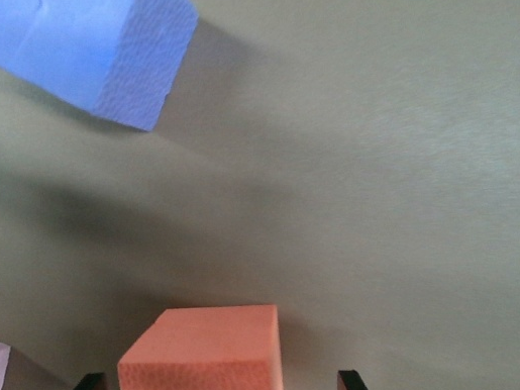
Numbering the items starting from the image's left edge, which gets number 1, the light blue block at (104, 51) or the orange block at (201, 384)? the light blue block
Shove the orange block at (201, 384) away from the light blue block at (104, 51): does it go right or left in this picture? right
